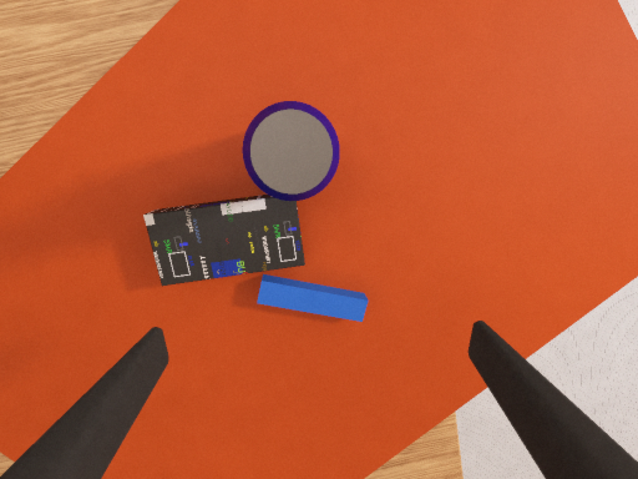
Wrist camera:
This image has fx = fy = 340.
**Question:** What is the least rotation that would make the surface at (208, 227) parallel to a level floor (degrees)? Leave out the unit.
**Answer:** 0

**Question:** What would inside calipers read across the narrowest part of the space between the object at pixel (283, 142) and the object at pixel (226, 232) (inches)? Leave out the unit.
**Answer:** 0.2

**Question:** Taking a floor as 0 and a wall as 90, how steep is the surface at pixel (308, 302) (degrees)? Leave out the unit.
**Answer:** 0

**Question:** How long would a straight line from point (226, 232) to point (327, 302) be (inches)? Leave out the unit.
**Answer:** 3.8

